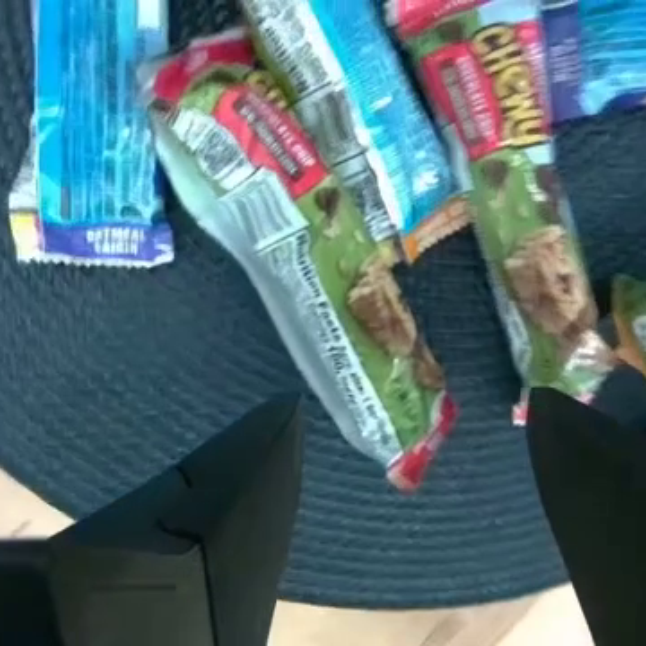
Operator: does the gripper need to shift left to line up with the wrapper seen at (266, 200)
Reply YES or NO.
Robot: YES
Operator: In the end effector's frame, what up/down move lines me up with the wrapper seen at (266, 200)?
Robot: up by 3.2 cm
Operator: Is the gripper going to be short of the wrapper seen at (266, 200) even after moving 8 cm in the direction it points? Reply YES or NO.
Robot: NO
